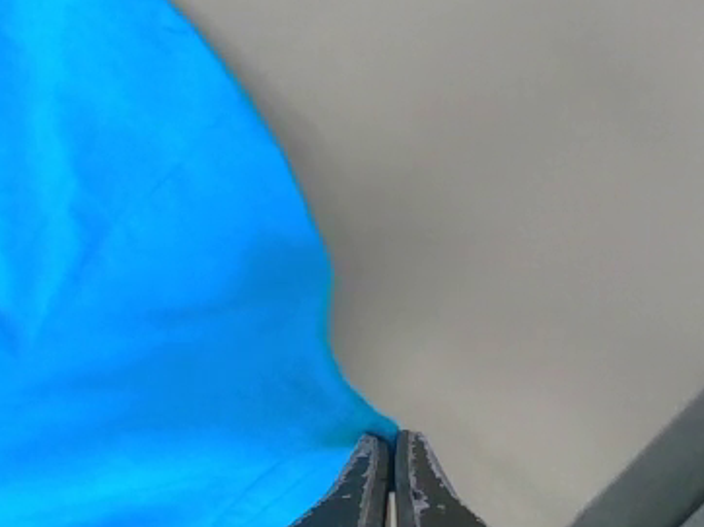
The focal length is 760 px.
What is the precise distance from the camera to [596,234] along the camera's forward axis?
0.254 m

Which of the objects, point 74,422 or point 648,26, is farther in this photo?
point 74,422

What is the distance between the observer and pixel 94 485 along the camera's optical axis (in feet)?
0.910

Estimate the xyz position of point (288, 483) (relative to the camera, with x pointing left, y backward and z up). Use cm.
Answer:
(2.3, -26.9, -7.9)

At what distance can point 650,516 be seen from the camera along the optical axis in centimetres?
27.7

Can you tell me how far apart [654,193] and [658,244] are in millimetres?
17

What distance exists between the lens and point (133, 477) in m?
0.274

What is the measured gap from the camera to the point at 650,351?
0.836ft

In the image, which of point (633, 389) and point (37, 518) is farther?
point (37, 518)

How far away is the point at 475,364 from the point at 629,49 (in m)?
0.115

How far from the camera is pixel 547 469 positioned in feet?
0.869

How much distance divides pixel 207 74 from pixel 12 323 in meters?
0.114

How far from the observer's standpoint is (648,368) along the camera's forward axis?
0.255 meters

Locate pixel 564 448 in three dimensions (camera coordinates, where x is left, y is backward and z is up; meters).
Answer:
(-0.076, -0.263, -0.066)

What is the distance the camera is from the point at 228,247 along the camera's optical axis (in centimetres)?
27.1

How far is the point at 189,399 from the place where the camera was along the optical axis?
0.274m

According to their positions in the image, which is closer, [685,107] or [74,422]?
[685,107]

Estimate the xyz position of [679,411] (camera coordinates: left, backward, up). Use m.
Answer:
(-0.115, -0.256, -0.052)

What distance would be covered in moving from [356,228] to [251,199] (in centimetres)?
3.7

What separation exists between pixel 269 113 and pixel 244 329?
0.075m

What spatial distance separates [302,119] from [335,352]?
0.266 feet
